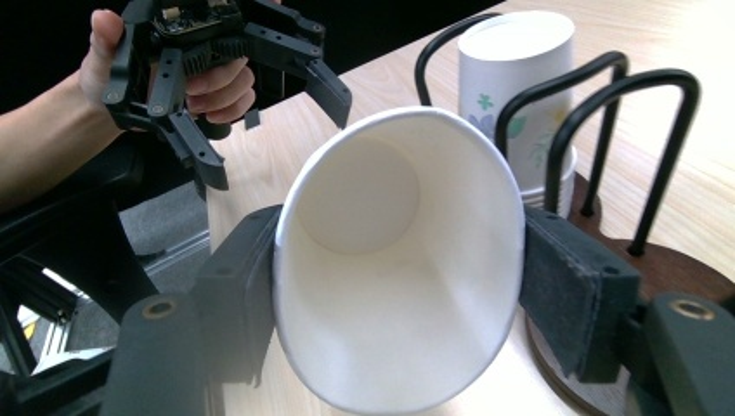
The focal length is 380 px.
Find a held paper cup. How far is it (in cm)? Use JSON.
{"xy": [399, 260], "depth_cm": 15.9}
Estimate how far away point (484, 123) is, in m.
0.196
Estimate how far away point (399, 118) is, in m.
0.087
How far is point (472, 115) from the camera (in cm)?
20.0
